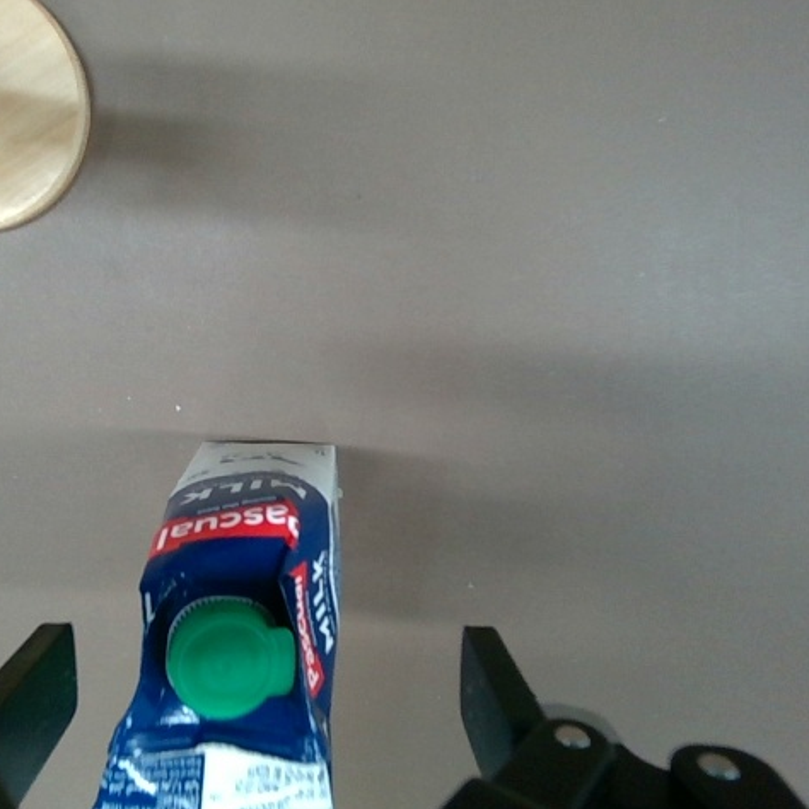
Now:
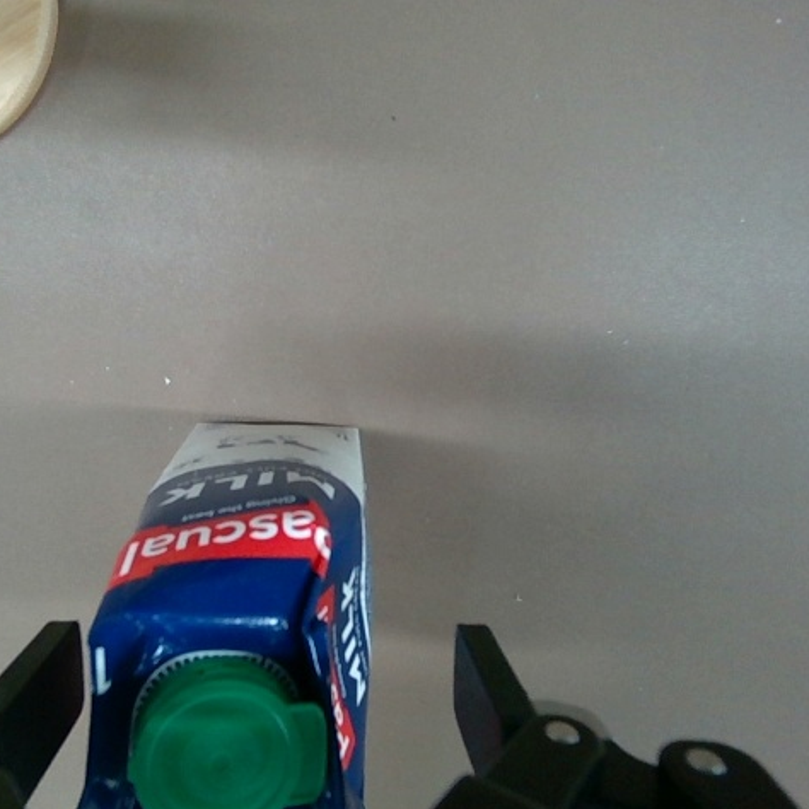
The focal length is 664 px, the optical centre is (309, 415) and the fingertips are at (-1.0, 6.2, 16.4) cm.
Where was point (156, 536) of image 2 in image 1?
[180, 524]
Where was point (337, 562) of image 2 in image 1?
[307, 543]
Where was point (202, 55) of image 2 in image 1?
[204, 148]
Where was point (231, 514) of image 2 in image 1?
[231, 509]
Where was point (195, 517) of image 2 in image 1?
[206, 511]
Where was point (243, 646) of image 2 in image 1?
[240, 593]
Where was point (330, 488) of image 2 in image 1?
[302, 491]
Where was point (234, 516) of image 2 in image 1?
[233, 510]
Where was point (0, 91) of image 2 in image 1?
[45, 179]
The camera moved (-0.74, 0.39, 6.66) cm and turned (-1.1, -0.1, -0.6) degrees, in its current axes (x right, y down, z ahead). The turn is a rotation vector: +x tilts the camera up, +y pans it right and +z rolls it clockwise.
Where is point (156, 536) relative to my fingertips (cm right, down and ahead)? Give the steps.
In image 1: (180, 524)
Lens distortion: small
Without the rotation = (180, 524) rotated by (1.1, 0.1, 0.6) degrees = (181, 510)
Shift in y = 510 - 536 = -26 px
Pixels from centre = 510 - 415 = 95 px
Depth = (focal length * move down - pixels from centre * move ahead) / shift = (664 * 0.39 - 95 * 6.66) / (-26) = (258.96 - 632.7) / (-26) = -373.74 / (-26) = 14.4 cm
Right of the camera = (x - centre x) * depth / focal length = (156 - 309) * 14.4 / 664 = -3.3 cm
Down from the camera = (y - centre y) * depth / focal length = (536 - 415) * 14.4 / 664 = 2.6 cm
From the fingertips = (right, down, depth) - fingertips = (-3.3, 2.6, 14.4) - (-1.0, 6.2, 16.4) = (-2.3, -3.6, -2.0) cm
Would closing now pinch that exact spot? no
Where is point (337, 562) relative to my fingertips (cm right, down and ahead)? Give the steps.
In image 1: (307, 543)
Lens distortion: small
Without the rotation = (307, 543) rotated by (1.1, 0.1, 0.6) degrees = (307, 530)
Shift in y = 530 - 562 = -32 px
Pixels from centre = 530 - 415 = 115 px
Depth = (focal length * move down - pixels from centre * move ahead) / shift = (664 * 0.39 - 115 * 6.66) / (-32) = (258.96 - 765.9) / (-32) = -506.94 / (-32) = 15.8 cm
Right of the camera = (x - centre x) * depth / focal length = (337 - 309) * 15.8 / 664 = 0.7 cm
Down from the camera = (y - centre y) * depth / focal length = (562 - 415) * 15.8 / 664 = 3.5 cm
From the fingertips = (right, down, depth) - fingertips = (0.7, 3.5, 15.8) - (-1.0, 6.2, 16.4) = (1.7, -2.7, -0.6) cm
Would closing now pinch that exact spot? no
